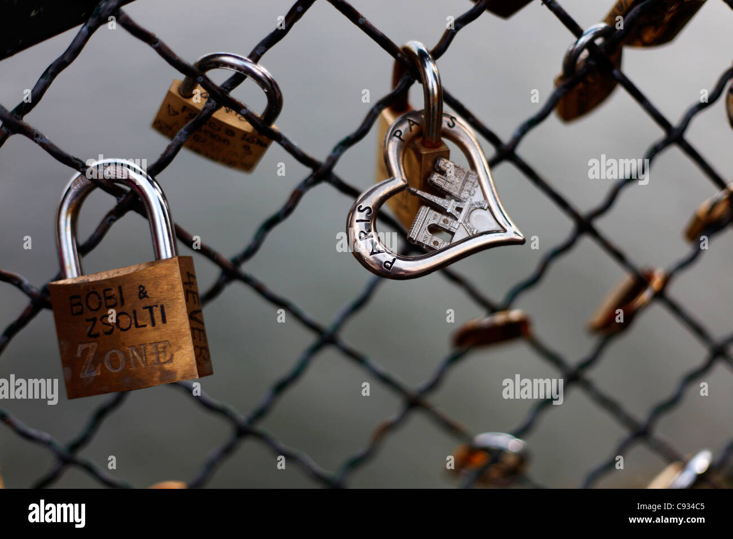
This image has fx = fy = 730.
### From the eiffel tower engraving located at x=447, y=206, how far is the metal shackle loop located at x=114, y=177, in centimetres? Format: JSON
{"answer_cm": 10.0}

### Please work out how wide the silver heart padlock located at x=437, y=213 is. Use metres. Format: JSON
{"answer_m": 0.050}

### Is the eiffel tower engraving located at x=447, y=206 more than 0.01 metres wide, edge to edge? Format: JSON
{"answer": true}

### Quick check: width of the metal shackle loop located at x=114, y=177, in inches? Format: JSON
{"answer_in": 1.3}

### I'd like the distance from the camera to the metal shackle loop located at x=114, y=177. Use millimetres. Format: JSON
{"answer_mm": 216}

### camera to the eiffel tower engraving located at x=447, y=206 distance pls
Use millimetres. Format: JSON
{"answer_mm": 224}

